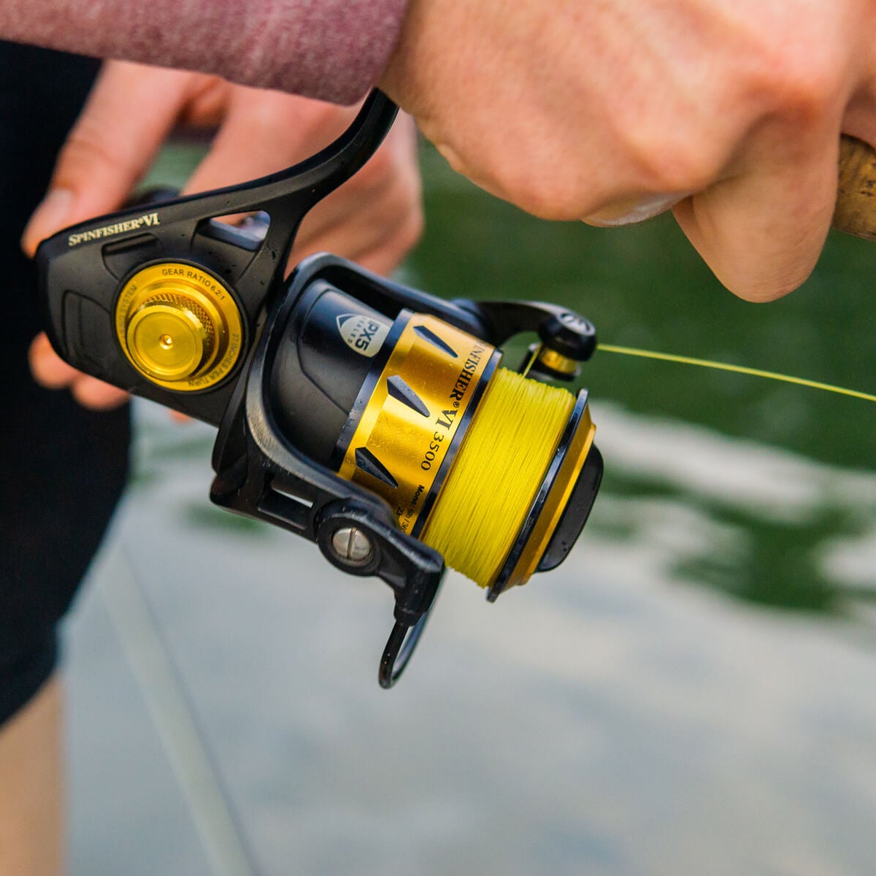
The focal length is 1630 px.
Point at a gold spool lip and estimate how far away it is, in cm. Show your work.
Location: (547, 499)
Edge pixels: (492, 601), (587, 392)
Span in pixels = √((587 − 492)² + (601 − 392)²) = 230 px
True span ≈ 5.4 cm
Distance = focal length × true span / span in pixels = 1630 × 5.4 / 230 = 38.3 cm
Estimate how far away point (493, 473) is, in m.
0.38
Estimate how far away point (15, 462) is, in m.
0.50
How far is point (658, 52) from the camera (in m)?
0.30
